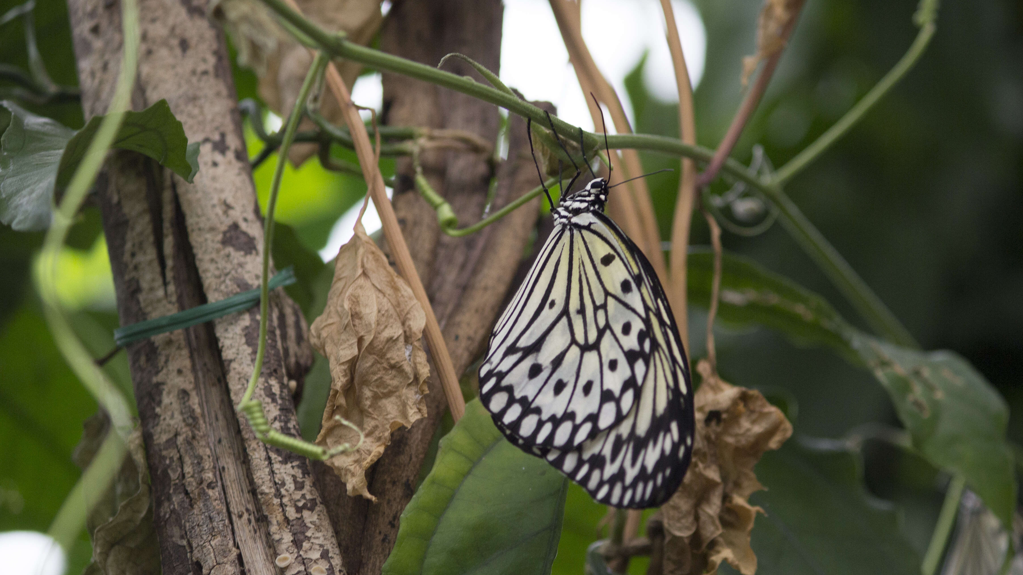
The butterfly at pixel (593, 362) has a width of 4.0 cm.
Ranking the butterfly at pixel (593, 362) and the thin brown stem at pixel (603, 94) by depth, the farther comes out as the thin brown stem.
From the image, the width of the green wire tie at pixel (198, 312) is estimated at 0.3 cm.
